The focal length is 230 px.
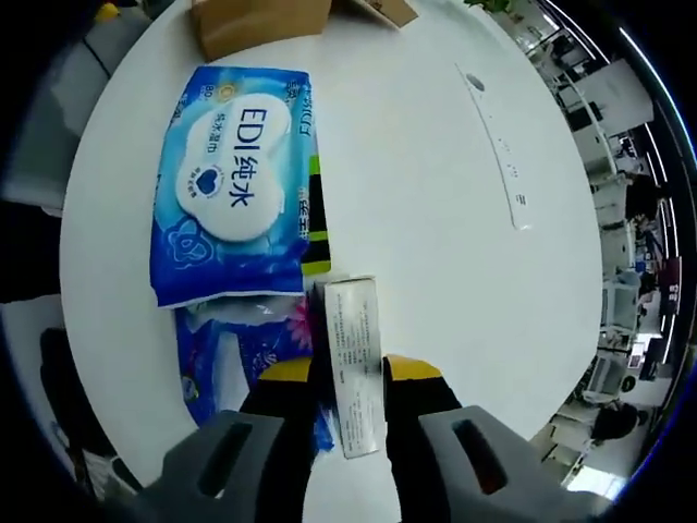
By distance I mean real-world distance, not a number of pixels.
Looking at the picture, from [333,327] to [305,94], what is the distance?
158 mm

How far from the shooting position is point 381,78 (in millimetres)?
203

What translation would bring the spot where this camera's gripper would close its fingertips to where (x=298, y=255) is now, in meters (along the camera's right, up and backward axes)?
(-0.040, 0.057, -0.001)

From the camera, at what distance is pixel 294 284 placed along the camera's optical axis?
12.6 cm

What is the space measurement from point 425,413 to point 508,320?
231 mm

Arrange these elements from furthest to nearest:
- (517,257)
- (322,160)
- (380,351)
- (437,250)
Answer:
(517,257)
(437,250)
(322,160)
(380,351)

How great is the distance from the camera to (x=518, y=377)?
0.227 meters

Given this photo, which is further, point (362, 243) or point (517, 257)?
point (517, 257)

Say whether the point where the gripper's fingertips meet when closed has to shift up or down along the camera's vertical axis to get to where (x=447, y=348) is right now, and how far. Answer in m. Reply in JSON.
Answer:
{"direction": "down", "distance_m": 0.032}

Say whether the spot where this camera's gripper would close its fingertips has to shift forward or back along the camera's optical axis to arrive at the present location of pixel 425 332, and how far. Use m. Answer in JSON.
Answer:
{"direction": "forward", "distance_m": 0.063}

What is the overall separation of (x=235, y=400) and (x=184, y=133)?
0.176 m

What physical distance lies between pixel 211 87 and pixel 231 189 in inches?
3.81

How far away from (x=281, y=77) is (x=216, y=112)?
0.190 ft

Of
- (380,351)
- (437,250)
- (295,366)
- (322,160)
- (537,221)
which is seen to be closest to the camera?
(295,366)

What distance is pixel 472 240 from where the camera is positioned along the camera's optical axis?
21.2 centimetres

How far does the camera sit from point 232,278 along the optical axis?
0.116 m

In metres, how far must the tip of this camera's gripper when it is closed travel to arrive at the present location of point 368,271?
0.070

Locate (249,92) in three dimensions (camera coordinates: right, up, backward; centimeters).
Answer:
(-7.4, 12.3, -12.6)

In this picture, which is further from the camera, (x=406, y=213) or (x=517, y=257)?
(x=517, y=257)

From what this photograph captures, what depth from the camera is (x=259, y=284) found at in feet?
0.391

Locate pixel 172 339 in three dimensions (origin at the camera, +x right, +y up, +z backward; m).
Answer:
(-0.143, -0.066, -0.136)

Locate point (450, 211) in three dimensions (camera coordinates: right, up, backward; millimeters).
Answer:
(99, 45, -207)

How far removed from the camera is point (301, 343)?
0.391 ft

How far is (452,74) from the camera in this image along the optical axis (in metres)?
0.239

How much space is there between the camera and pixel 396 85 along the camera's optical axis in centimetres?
20.7

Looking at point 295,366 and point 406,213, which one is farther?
point 406,213
